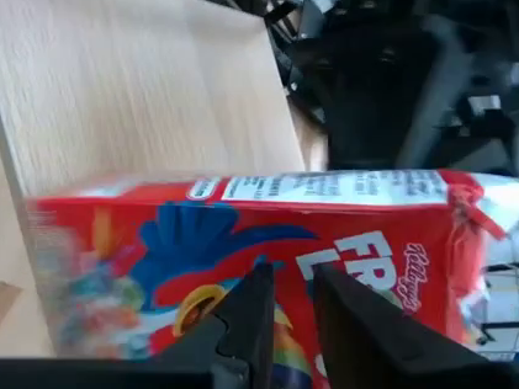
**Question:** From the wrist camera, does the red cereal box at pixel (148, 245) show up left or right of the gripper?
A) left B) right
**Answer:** A

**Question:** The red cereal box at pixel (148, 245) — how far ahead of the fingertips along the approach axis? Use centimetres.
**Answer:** 1.3 centimetres

